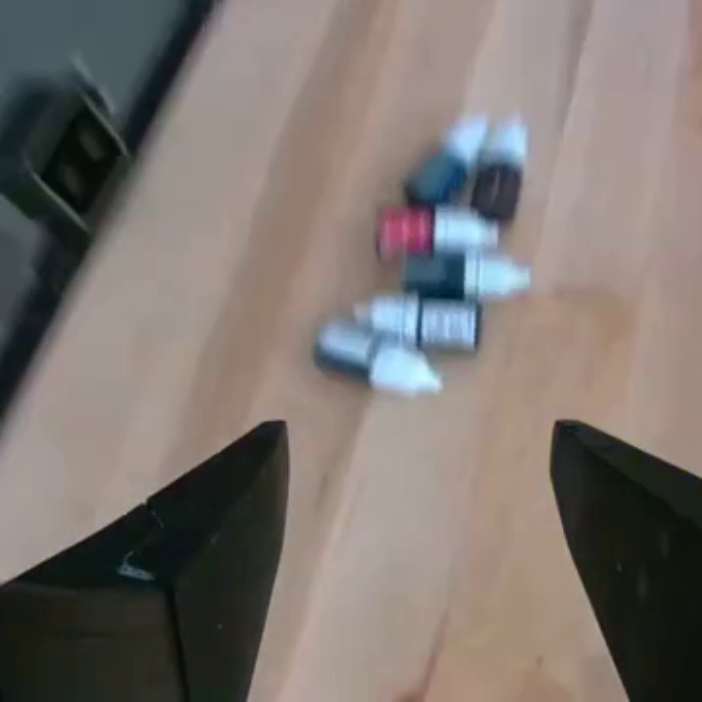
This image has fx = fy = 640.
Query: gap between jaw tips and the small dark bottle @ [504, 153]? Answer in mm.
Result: 182 mm in a straight line.
